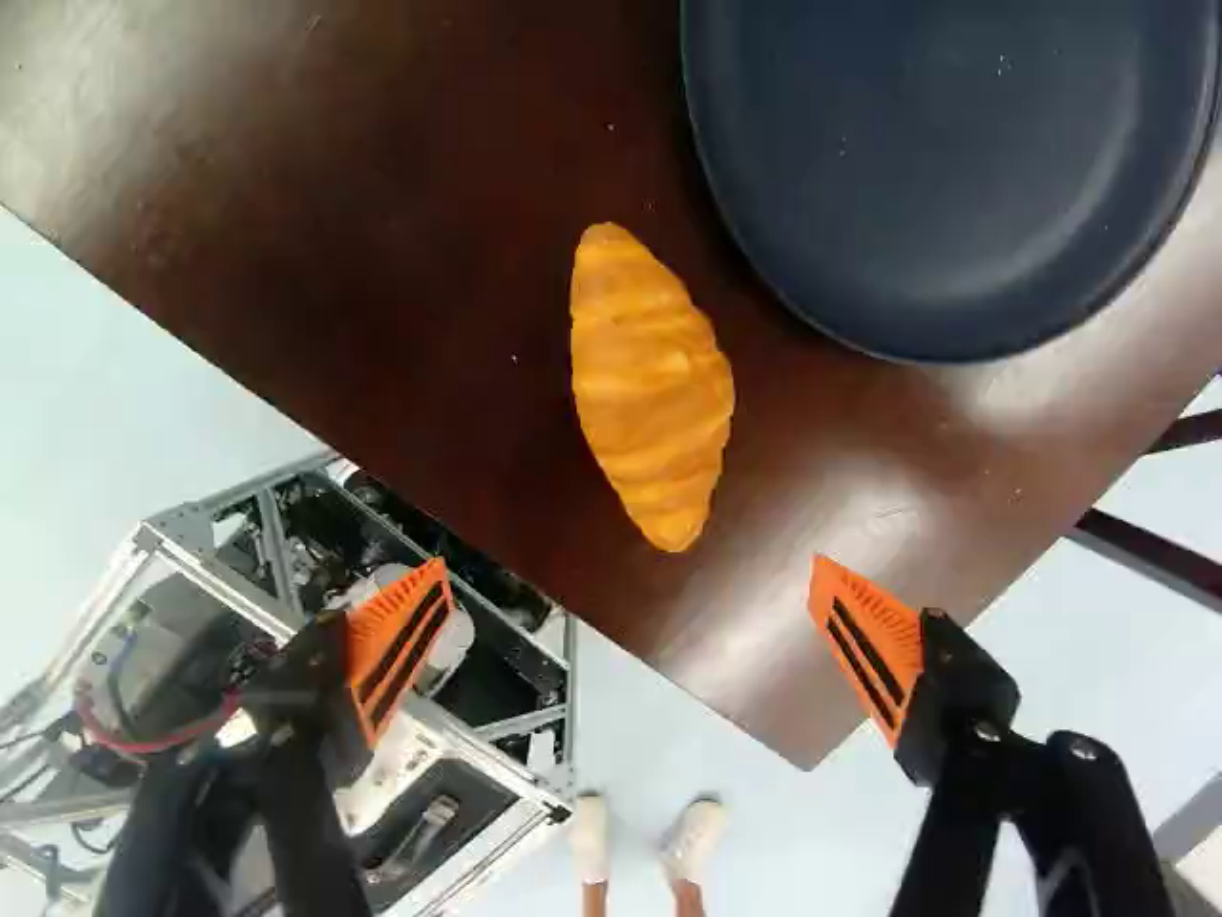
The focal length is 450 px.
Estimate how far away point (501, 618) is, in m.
0.747
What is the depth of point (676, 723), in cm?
122.7
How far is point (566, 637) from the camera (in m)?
0.949
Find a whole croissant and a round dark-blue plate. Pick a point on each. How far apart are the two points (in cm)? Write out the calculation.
Whole croissant: at (652, 386), depth ≈ 17.9 cm
Round dark-blue plate: at (949, 161), depth ≈ 20.7 cm
Gap in the image plane ≈ 17.9 cm
Depth gap = 20.7 - 17.9 = 2.8 cm
Distance = √(gap in the image plane² + depth gap²) = √(17.9² + 2.8²) = 18.1 cm
